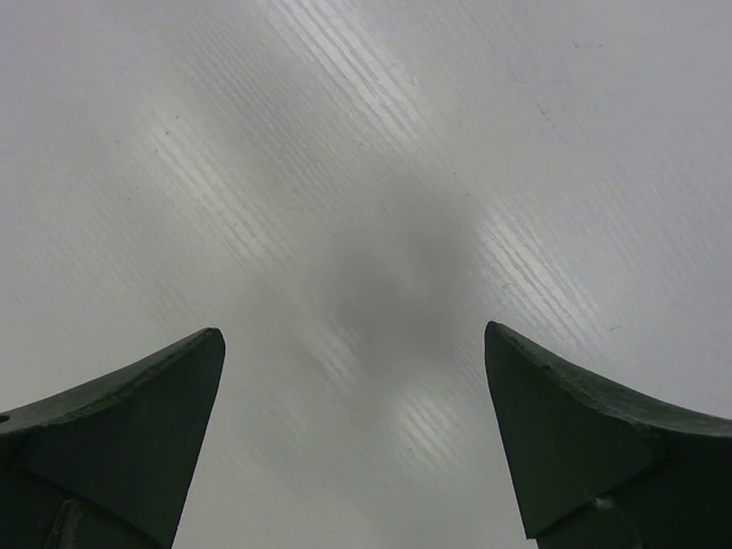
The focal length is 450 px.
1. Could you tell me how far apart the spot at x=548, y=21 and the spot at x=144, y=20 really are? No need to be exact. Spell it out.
Sixteen centimetres
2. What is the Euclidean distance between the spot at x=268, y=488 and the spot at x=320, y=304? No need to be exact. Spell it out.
Ten centimetres
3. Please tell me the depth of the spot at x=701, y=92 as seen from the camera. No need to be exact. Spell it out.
Seventeen centimetres
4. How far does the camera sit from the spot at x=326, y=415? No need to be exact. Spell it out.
Twenty-one centimetres
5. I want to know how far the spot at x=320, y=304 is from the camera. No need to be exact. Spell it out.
Twenty centimetres
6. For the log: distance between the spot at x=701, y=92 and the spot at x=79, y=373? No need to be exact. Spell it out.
Thirty centimetres
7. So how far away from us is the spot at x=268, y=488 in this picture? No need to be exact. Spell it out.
Twenty-two centimetres
